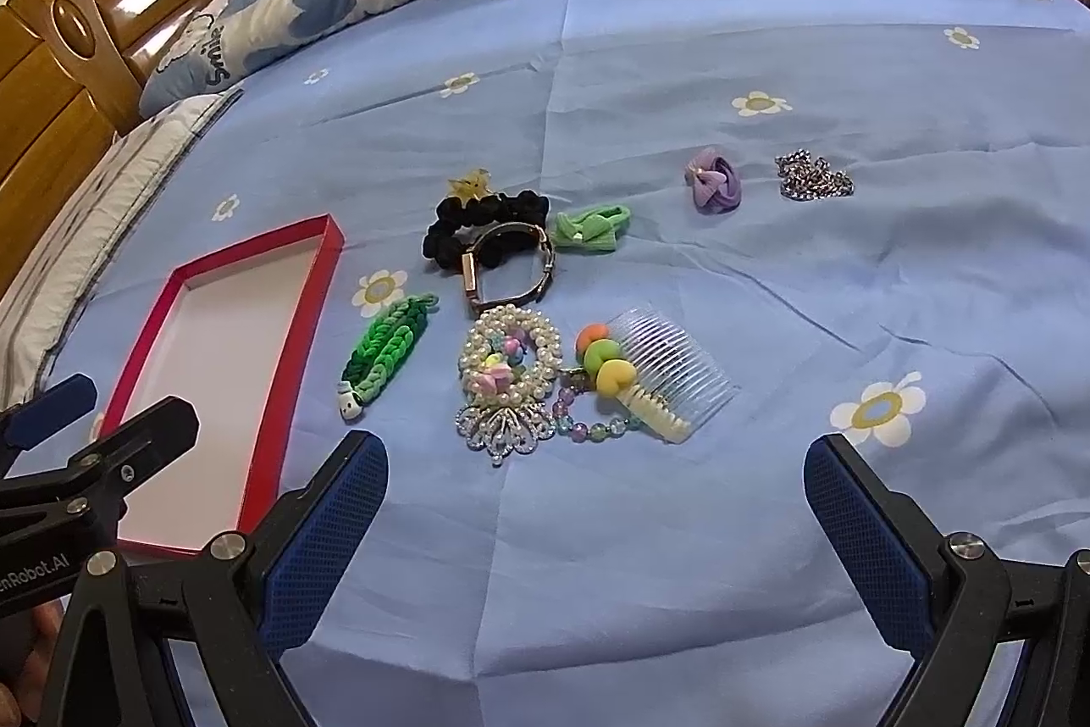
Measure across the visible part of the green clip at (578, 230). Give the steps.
Actual size ≈ 4.8 cm
Edge pixels: (551, 232), (625, 228)
Apparent size = sqrt((625 - 551)^2 + (232 - 228)^2) = 74 px
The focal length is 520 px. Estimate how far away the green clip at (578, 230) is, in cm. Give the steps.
Depth = focal length * actual size / apparent size = 520 * 4.8 / 74 = 33.7 cm
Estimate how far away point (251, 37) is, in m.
0.786
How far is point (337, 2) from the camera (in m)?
0.796
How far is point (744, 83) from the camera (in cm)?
42.9
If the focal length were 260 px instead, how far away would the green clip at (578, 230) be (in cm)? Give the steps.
Depth = focal length * actual size / apparent size = 260 * 4.8 / 74 = 16.9 cm
